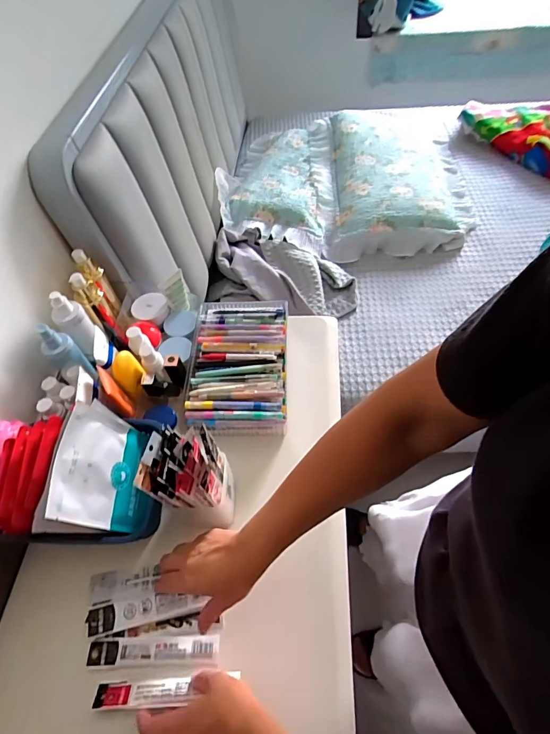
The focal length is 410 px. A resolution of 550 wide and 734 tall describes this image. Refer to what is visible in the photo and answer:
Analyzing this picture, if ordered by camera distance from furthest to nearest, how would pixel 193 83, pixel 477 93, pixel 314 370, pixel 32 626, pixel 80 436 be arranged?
pixel 477 93 → pixel 193 83 → pixel 314 370 → pixel 32 626 → pixel 80 436

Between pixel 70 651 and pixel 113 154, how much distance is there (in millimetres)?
742

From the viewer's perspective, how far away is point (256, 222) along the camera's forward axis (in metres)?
1.207

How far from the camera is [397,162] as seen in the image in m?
1.333

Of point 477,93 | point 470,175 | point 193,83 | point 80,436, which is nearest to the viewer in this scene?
point 80,436

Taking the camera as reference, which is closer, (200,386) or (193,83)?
(200,386)

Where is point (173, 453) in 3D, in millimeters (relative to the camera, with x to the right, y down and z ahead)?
(-116, 98, 465)

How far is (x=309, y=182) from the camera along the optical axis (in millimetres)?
1304

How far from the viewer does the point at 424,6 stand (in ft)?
6.106

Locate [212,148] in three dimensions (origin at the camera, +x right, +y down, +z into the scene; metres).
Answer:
(-0.193, -0.674, 1.262)

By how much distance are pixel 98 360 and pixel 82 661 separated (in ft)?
1.234

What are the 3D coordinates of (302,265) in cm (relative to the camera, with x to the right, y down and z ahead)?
(7.6, -28.2, 113.1)

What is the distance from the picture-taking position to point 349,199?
1286 millimetres

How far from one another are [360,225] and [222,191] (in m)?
0.432

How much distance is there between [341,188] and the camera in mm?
1305

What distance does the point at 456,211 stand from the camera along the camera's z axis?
4.257 ft

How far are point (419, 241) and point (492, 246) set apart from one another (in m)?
0.227

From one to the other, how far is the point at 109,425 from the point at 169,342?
239mm

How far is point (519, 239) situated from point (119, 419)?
129.5cm

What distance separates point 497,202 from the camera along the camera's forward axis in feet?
4.409

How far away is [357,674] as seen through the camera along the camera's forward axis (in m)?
1.084

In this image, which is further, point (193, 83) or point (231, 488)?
point (193, 83)

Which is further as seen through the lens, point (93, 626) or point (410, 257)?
point (410, 257)
